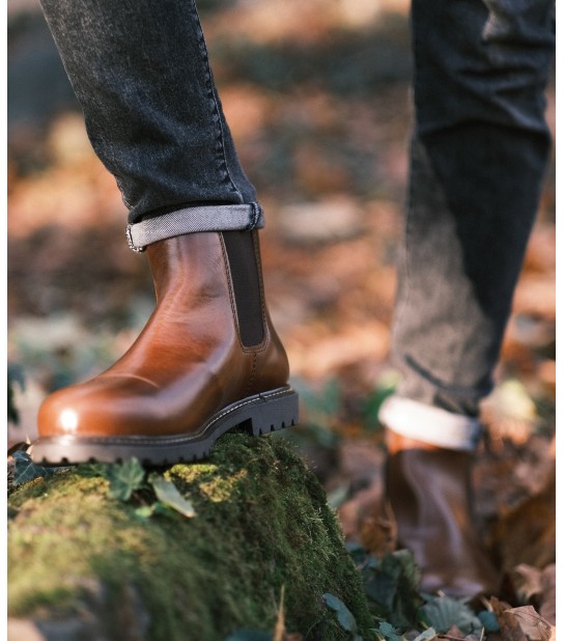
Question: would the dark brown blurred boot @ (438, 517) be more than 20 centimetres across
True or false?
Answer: false

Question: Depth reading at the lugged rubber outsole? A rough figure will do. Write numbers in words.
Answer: one hundred six centimetres

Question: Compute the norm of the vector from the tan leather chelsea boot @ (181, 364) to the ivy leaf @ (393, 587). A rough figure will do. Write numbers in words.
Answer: thirty-six centimetres

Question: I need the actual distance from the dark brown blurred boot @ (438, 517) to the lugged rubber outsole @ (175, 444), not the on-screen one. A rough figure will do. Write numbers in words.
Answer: fifty-four centimetres

